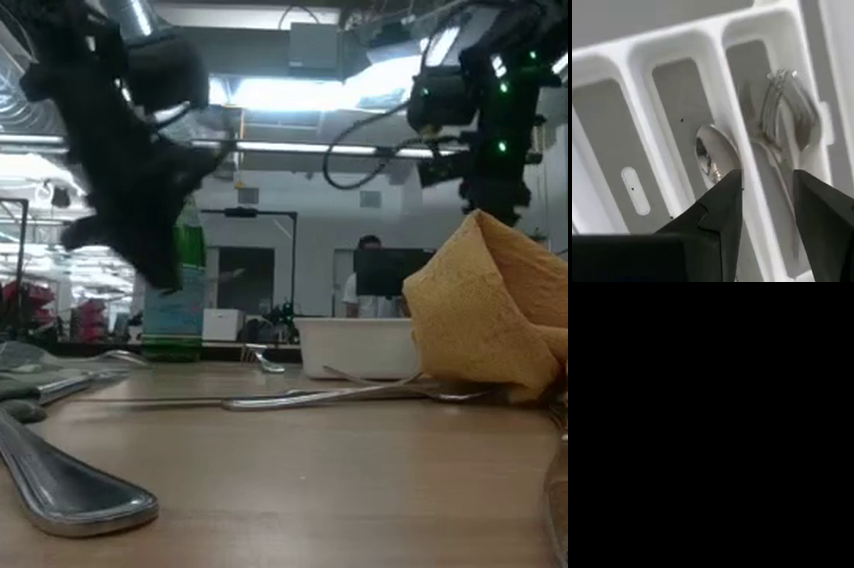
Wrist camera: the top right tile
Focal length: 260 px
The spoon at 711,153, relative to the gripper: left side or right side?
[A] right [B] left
[B] left
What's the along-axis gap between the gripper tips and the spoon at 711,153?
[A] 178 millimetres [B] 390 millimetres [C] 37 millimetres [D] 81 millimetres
[D] 81 millimetres
